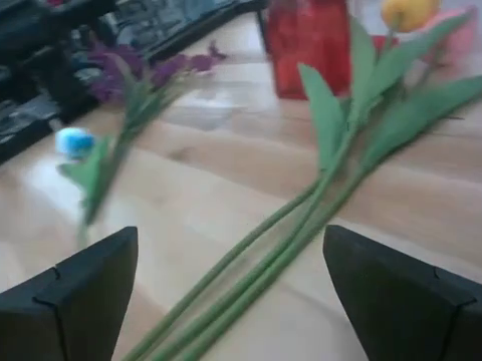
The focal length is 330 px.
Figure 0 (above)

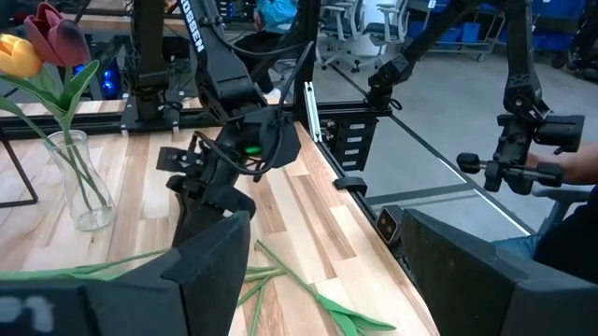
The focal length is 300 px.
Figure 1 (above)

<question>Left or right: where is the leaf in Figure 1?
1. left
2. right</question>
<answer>1</answer>
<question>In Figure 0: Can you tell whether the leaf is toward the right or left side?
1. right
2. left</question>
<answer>1</answer>
